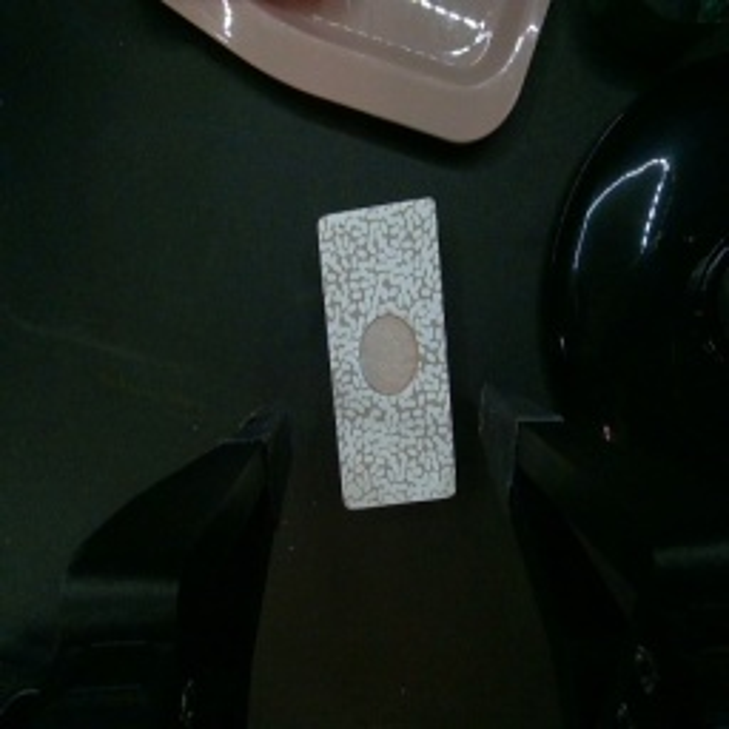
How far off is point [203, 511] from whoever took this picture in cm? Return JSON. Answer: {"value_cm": 8.5}
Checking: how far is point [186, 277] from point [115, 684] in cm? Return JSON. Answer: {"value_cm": 11.2}
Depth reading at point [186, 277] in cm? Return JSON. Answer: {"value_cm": 15.9}
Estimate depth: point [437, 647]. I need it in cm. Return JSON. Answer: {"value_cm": 16.0}
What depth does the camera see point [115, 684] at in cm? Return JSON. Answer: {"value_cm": 6.7}
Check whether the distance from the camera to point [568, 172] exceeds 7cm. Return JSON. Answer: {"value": true}
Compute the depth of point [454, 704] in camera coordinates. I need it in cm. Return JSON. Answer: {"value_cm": 16.2}
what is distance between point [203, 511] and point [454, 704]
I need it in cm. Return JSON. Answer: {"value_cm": 12.3}
